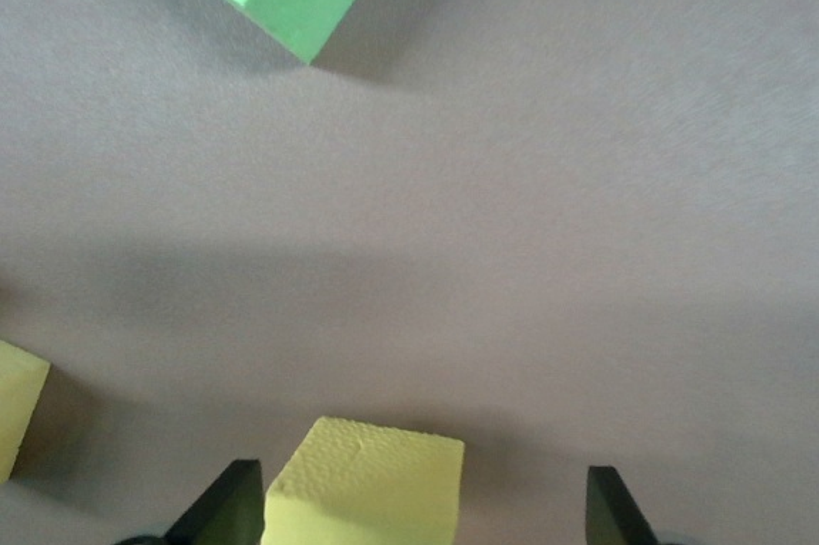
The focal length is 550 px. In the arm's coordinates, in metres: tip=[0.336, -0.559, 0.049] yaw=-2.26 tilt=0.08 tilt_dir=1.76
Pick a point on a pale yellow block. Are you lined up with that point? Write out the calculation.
Pale yellow block: pixel (362, 505)
Where the gripper would land: (441, 419)
Offset right in the image ~ -0.019 m
Offset up in the image ~ -0.002 m
Image right, in the arm's axes = (cos(yaw), sin(yaw)) = (cos(-2.26), sin(-2.26)) = (-0.636, -0.772)
Image up, in the arm's axes = (-sin(yaw), cos(yaw)) = (0.772, -0.636)
Move = offset right * image right + offset up * image up = -0.019 * (-0.636, -0.772) + (-0.002) * (0.772, -0.636) = (0.011, 0.016) m
Target = tip + move = (0.336, -0.559) + (0.011, 0.016) = (0.347, -0.543) m
Length of the move = sqrt(0.011**2 + 0.016**2) = 0.019 m
Lined up (within 0.02 m)? 0.019 < 0.02, so yes
